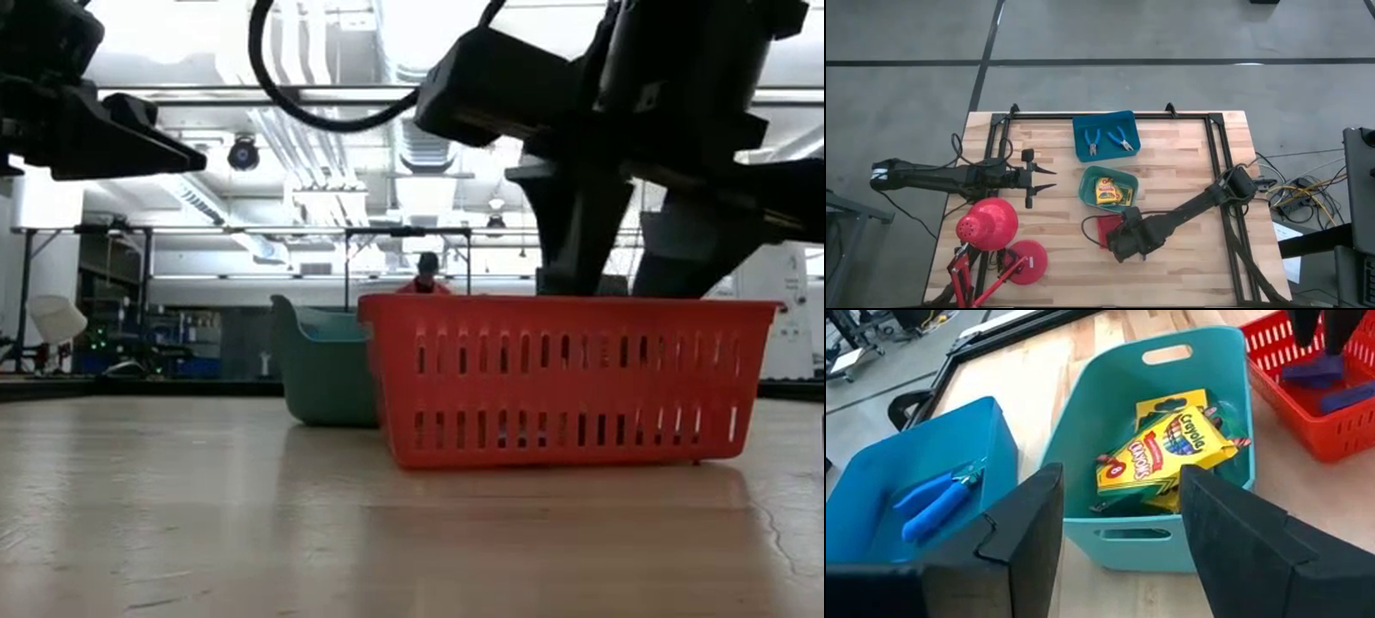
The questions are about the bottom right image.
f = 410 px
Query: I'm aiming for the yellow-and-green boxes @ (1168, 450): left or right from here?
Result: Right, as far as I can tell.
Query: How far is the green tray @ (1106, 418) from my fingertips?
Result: About 27.3 cm straight-line.
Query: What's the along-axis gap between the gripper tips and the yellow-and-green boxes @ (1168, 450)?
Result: 17.3 cm in the pointing direction.
